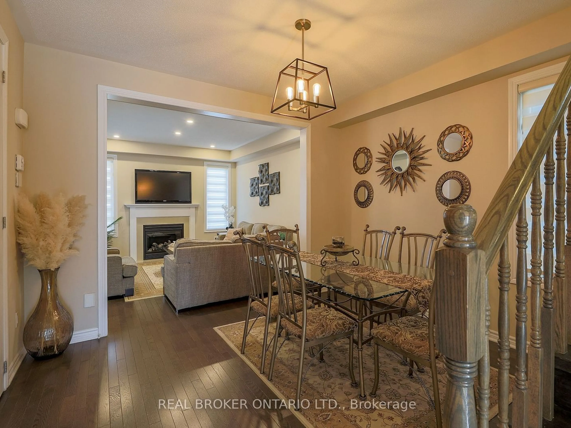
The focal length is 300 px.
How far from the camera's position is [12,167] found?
2341 mm

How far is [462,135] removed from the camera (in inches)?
124

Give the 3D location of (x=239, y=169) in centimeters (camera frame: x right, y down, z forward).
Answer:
(-124, -121, 817)

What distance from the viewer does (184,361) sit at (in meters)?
2.50

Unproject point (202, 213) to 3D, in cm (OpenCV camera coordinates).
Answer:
(-217, -2, 788)

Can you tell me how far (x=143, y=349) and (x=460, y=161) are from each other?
3611 millimetres

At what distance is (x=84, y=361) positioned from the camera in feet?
8.28

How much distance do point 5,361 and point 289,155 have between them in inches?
197

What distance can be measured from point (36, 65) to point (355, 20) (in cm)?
287

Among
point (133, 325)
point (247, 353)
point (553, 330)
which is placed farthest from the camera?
point (133, 325)

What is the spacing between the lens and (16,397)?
79.9 inches

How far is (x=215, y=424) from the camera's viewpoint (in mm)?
1785

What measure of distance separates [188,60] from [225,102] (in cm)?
71

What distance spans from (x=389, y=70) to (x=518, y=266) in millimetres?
3005

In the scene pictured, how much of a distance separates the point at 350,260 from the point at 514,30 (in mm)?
2413

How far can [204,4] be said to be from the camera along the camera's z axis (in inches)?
87.6

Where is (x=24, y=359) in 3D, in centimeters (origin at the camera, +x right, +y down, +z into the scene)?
(-219, 122, 255)

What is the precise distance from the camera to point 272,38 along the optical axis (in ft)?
8.70

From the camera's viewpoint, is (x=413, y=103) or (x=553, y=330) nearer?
(x=553, y=330)

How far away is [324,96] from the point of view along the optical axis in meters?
3.93

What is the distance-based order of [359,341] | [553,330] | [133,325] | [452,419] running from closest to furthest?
[452,419] → [553,330] → [359,341] → [133,325]

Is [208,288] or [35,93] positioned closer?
[35,93]

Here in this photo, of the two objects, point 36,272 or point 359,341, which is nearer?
point 359,341
